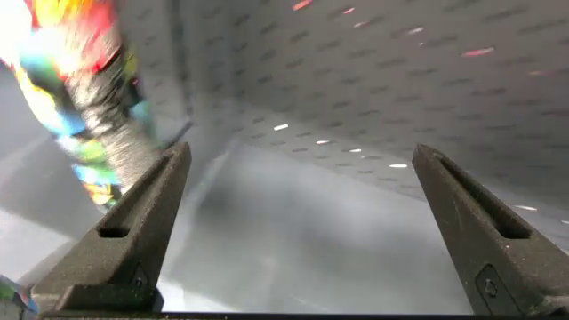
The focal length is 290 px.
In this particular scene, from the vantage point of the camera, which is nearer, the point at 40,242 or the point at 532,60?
the point at 532,60

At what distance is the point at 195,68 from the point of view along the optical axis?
0.283m

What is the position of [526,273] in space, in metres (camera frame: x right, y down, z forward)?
(0.056, 0.026, 0.066)

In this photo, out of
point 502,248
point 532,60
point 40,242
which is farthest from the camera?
point 40,242

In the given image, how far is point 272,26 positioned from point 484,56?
154 millimetres

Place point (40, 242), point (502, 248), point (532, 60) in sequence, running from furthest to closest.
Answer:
point (40, 242) → point (532, 60) → point (502, 248)

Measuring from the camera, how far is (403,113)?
0.243m

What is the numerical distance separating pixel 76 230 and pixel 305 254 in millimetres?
205

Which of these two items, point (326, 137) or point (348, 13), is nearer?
point (348, 13)

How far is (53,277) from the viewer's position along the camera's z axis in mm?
63

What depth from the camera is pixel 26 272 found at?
228 millimetres

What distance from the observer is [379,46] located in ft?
0.704

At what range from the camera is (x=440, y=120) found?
0.776ft

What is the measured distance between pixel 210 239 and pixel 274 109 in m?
0.136

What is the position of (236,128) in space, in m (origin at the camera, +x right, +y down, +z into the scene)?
(-0.052, -0.034, 0.318)

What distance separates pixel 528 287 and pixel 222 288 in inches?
8.71

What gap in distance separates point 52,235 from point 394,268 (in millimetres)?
306

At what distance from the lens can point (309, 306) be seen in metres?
0.241

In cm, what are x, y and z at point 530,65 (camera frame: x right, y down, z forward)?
(16.4, -6.3, 19.2)

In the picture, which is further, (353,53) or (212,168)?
(212,168)

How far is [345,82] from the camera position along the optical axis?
242 millimetres

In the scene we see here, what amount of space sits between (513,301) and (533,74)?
193mm

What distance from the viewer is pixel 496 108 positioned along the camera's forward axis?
0.711 ft
